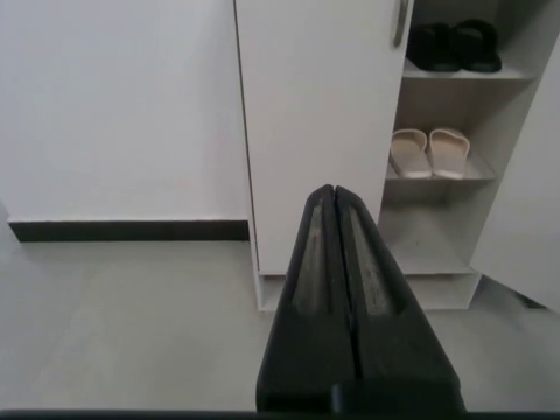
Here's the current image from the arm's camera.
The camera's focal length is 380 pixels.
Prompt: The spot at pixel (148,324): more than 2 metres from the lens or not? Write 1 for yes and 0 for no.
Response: 0

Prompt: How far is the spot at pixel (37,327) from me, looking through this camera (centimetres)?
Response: 84.3 centimetres

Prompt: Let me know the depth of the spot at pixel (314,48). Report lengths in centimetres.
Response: 52.7 centimetres

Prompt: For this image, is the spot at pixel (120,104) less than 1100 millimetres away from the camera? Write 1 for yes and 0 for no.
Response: 1

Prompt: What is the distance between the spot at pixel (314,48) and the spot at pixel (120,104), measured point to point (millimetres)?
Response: 489 millimetres

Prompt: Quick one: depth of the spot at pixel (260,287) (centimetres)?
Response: 83.0 centimetres

